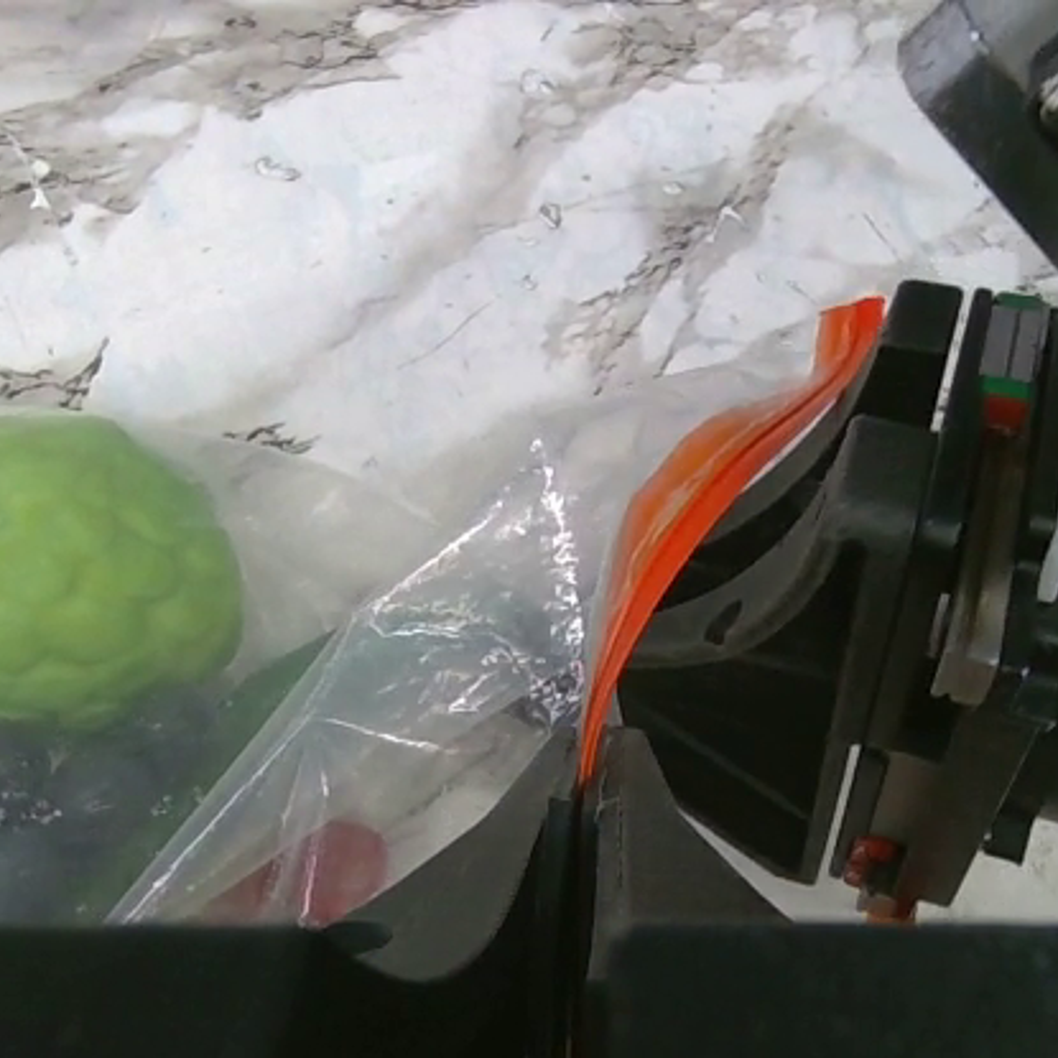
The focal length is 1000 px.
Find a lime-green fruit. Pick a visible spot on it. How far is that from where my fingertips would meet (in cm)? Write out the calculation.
Where the fingertips would meet: at (593, 750), depth ≈ 14.9 cm
Lime-green fruit: at (52, 574), depth ≈ 19.0 cm
Ahead = object depth - fingertip depth = 19.0 - 14.9 = 4.1 cm
Right of the fingertips ≈ -10.6 cm
Down from the fingertips ≈ -2.8 cm
Straight-line distance = √(ahead² + right² + down²) = √(4.1² + (-10.6)² + (-2.8)²) = 11.7 cm
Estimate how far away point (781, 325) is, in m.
0.312
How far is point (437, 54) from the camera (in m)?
0.302
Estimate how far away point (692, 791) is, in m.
0.198
